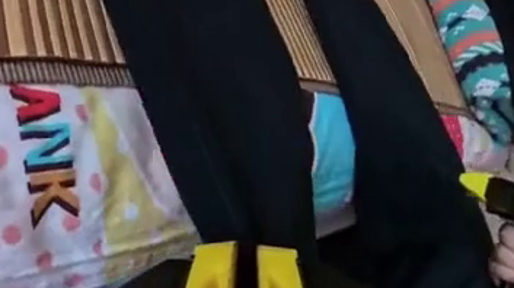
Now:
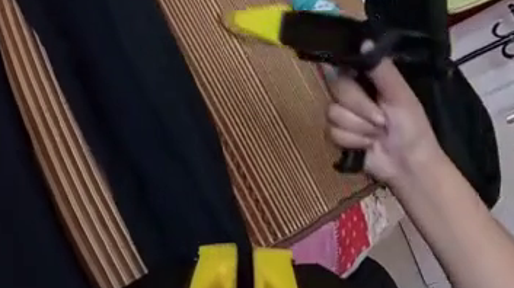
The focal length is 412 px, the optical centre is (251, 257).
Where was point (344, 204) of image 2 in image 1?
[445, 108]
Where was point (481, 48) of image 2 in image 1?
out of view
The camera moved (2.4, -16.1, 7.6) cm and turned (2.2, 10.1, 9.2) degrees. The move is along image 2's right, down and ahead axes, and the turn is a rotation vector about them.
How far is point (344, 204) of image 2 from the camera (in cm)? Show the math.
In image 1: (445, 108)
Lens distortion: too large to triangulate
Depth ≈ 50.1 cm
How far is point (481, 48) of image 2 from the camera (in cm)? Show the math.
In image 1: out of view, so can't triangulate
Depth ≈ 188.4 cm
